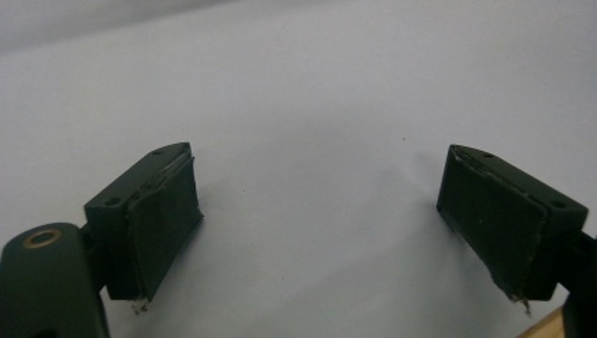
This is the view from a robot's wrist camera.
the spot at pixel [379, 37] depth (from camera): 6.3 inches
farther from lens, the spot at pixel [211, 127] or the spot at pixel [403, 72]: The spot at pixel [403, 72]
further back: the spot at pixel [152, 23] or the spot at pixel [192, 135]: The spot at pixel [152, 23]
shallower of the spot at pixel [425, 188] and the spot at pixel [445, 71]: The spot at pixel [425, 188]
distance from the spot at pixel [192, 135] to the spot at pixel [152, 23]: 3.3 inches
